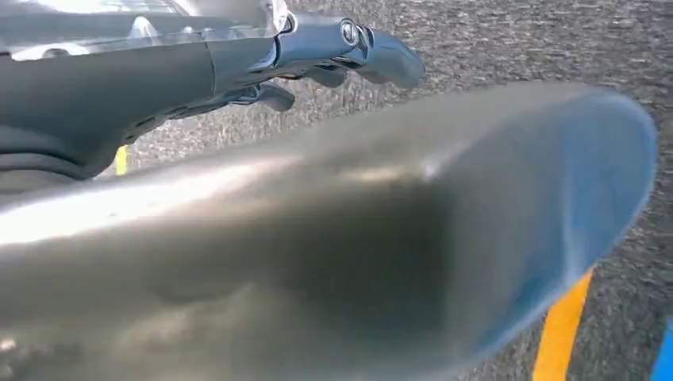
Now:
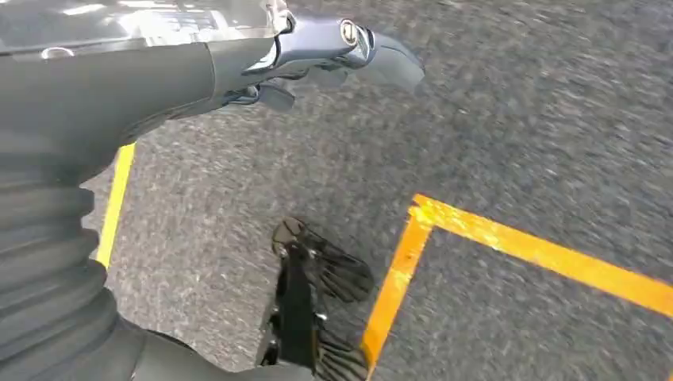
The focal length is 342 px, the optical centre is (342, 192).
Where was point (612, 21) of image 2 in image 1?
out of view
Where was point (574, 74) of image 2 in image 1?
out of view
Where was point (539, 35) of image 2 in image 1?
out of view
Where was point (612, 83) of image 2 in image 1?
out of view
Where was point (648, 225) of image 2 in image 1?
out of view
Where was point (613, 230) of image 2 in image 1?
out of view
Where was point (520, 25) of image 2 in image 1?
out of view
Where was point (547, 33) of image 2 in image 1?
out of view
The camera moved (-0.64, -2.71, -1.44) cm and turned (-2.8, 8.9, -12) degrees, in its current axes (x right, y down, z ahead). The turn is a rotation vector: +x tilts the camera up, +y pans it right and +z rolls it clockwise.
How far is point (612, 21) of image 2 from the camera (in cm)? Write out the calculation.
Match in image 1: out of view, so can't triangulate
Depth by eye ≈ 18.8 cm
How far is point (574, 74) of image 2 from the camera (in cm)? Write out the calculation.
Match in image 1: out of view, so can't triangulate
Depth by eye ≈ 19.7 cm
